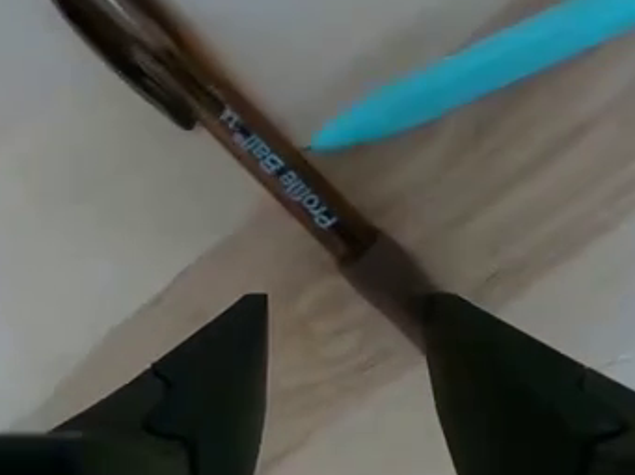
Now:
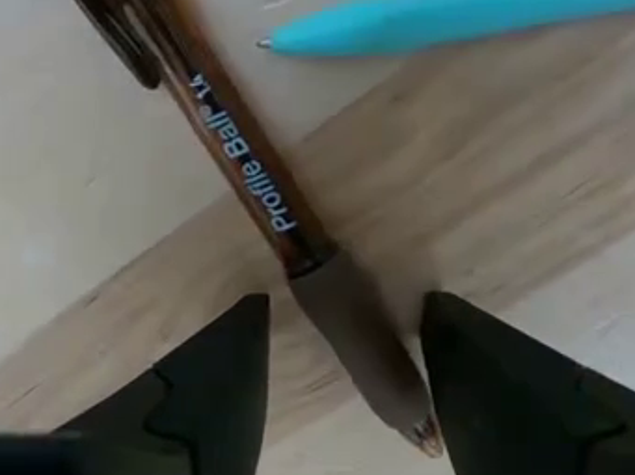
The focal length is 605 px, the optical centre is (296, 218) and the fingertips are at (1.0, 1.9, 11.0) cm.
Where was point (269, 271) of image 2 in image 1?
[317, 261]
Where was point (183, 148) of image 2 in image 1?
[222, 169]
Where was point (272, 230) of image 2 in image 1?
[316, 226]
